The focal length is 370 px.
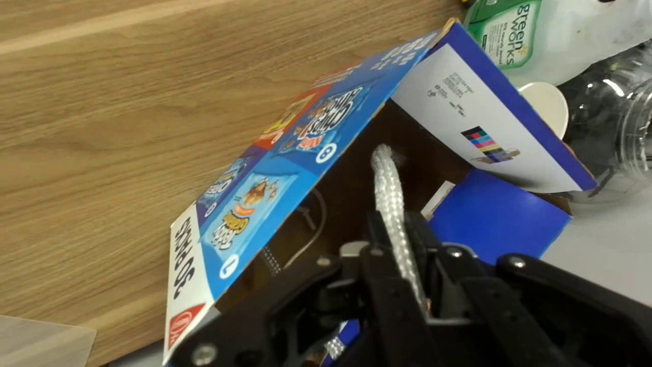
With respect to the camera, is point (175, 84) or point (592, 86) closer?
point (175, 84)

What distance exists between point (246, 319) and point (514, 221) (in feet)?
0.767

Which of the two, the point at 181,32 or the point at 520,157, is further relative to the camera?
the point at 181,32

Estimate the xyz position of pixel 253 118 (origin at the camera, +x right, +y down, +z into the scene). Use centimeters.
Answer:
(-7.8, -7.2, 39.8)

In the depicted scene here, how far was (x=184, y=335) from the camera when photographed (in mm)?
185

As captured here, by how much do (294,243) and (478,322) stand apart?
36.0 centimetres

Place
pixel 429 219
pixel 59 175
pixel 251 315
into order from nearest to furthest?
pixel 251 315, pixel 429 219, pixel 59 175

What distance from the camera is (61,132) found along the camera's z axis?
0.344 meters

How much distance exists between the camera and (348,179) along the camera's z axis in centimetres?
44.8

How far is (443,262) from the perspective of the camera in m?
0.123

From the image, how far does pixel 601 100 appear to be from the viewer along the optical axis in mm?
422

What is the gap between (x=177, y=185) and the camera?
0.388 m

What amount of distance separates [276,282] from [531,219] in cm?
22.2

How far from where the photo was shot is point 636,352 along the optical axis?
0.295 feet

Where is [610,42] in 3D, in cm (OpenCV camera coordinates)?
(23.6, -11.9, 31.1)

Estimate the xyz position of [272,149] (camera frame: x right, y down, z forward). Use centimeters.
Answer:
(-4.3, -2.9, 29.9)

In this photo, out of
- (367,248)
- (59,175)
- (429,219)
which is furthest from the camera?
(59,175)

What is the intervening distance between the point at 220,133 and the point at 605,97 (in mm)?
429

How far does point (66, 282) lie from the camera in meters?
0.372

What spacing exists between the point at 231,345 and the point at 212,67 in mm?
340

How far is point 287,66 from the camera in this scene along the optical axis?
1.303ft

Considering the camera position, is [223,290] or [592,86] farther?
[592,86]

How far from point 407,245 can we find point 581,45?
0.298 metres
